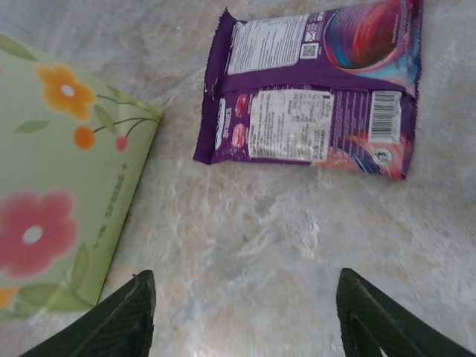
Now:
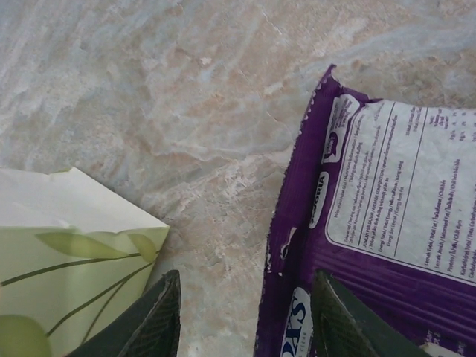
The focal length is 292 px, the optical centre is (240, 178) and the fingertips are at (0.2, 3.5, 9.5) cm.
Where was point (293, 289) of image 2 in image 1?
[219, 101]
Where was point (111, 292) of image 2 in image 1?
[136, 121]
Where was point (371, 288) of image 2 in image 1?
[242, 83]
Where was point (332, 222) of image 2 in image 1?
[229, 68]
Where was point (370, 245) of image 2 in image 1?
[241, 69]
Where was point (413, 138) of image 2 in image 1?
[257, 29]
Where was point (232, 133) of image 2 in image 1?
[194, 59]
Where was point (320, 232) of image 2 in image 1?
[226, 74]
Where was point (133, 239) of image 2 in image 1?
[146, 104]
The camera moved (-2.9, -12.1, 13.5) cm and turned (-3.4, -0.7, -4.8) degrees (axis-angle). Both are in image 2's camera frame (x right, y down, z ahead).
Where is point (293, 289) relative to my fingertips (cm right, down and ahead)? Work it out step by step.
Same point in image 1: (219, 101)
Lens distortion: small
Without the rotation = (219, 101) rotated by (3.4, 0.7, 4.8) degrees = (230, 81)
Disparity in y = 81 - 289 = -208 px
Pixels from centre = 81 - 178 = -97 px
Depth = (focal length * move down - pixels from centre * move ahead) / disparity = (292 * (-12.1) - (-97) * 13.5) / (-208) = (-3533.2 - (-1309.5)) / (-208) = -2223.7 / (-208) = 10.7 cm
Right of the camera = (x - centre x) * depth / focal length = (293 - 240) * 10.7 / 292 = 1.9 cm
Down from the camera = (y - centre y) * depth / focal length = (289 - 178) * 10.7 / 292 = 4.1 cm
From the fingertips = (right, down, depth) - fingertips = (1.9, 4.1, 10.7) - (0.2, 3.5, 9.5) = (1.7, 0.6, 1.2) cm
If I closed now, would that point be between the fingertips? maybe
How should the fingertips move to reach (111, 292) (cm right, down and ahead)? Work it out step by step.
Same point in image 1: (136, 121)
Lens distortion: small
Without the rotation = (136, 121) rotated by (3.4, 0.7, 4.8) degrees = (144, 95)
Disparity in y = 95 - 292 = -197 px
Pixels from centre = 95 - 178 = -83 px
Depth = (focal length * move down - pixels from centre * move ahead) / disparity = (292 * (-12.1) - (-83) * 13.5) / (-197) = (-3533.2 - (-1120.5)) / (-197) = -2412.7 / (-197) = 12.2 cm
Right of the camera = (x - centre x) * depth / focal length = (111 - 240) * 12.2 / 292 = -5.4 cm
Down from the camera = (y - centre y) * depth / focal length = (292 - 178) * 12.2 / 292 = 4.8 cm
From the fingertips = (right, down, depth) - fingertips = (-5.4, 4.8, 12.2) - (0.2, 3.5, 9.5) = (-5.6, 1.3, 2.7) cm
If I closed now, would that point be between the fingertips? no
